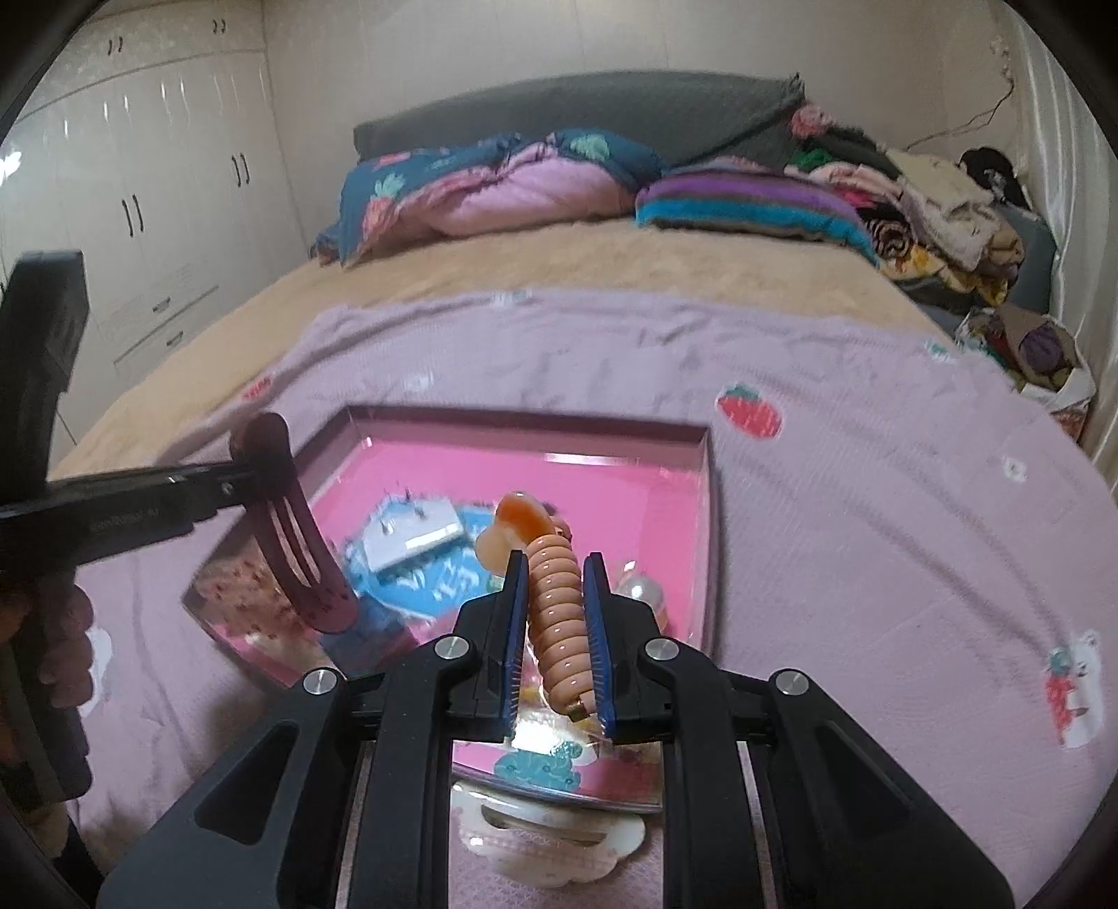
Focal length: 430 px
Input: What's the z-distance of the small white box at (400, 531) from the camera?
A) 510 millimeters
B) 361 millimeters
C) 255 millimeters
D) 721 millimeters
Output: C
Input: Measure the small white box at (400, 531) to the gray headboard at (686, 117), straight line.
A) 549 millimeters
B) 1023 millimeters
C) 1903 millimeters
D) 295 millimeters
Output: C
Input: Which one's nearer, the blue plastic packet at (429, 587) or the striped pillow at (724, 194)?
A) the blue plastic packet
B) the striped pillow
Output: A
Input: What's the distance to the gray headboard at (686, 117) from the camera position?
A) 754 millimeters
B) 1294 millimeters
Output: B
